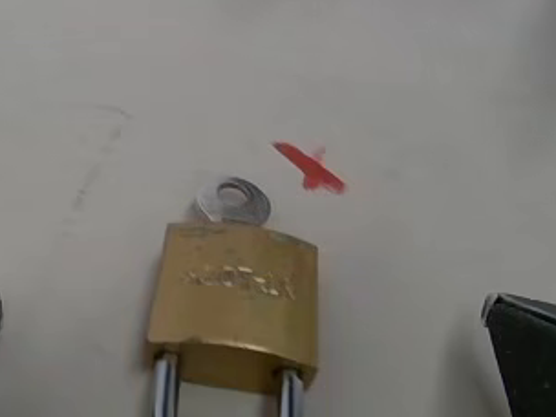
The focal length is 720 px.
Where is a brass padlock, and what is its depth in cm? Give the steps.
Location: (235, 311)
Endpoints: (149, 336), (317, 336)
Size in the image = 317 - 149 = 168 px
Physical size ≈ 2.3 cm
Distance from the camera = focal length * physical size / size in the image = 720 * 2.3 / 168 = 9.9 cm
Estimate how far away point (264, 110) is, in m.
0.139
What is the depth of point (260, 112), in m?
0.138
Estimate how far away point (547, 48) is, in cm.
16.0
